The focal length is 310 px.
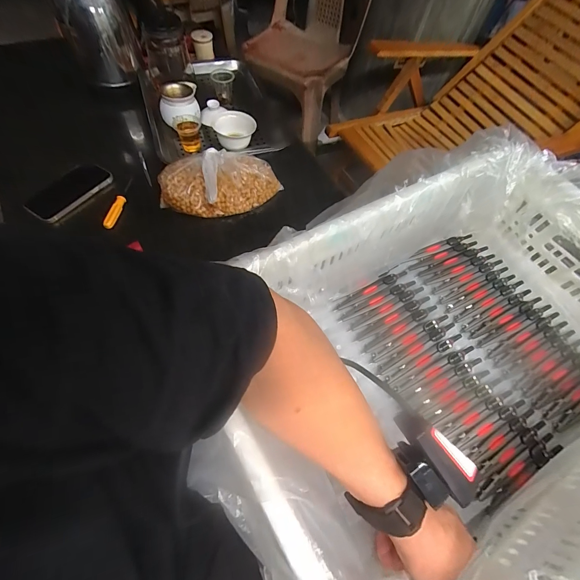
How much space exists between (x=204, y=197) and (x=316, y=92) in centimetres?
79.6

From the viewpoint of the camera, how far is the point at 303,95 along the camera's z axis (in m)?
1.079

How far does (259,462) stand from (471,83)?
1.420 m

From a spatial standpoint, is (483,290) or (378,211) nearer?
(378,211)

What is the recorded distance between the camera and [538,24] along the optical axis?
3.351 feet

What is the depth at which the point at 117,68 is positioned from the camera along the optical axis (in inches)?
28.20

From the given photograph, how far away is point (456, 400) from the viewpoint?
1.224 feet

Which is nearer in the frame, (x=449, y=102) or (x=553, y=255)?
(x=553, y=255)

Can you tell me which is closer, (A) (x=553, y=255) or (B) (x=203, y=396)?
(B) (x=203, y=396)

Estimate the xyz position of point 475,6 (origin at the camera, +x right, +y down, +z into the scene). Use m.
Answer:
(0.648, -0.990, 1.085)

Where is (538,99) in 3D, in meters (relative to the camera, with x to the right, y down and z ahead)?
(0.831, -0.638, 1.038)

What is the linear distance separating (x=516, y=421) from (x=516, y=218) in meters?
0.271

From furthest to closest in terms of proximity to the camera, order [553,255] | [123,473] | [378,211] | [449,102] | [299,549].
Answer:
[449,102]
[553,255]
[378,211]
[123,473]
[299,549]

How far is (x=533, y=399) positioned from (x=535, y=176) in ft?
0.926

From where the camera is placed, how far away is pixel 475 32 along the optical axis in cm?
118.1

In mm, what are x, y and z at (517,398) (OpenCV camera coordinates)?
(281, 134, 383)

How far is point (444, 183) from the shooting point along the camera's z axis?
1.195ft

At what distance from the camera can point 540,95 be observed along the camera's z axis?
3.369 feet

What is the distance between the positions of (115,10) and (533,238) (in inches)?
35.43

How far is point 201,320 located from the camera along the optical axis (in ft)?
0.494

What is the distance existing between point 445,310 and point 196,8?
1.476m

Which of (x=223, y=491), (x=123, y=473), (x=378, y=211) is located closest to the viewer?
(x=123, y=473)

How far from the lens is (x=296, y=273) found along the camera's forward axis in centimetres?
31.7
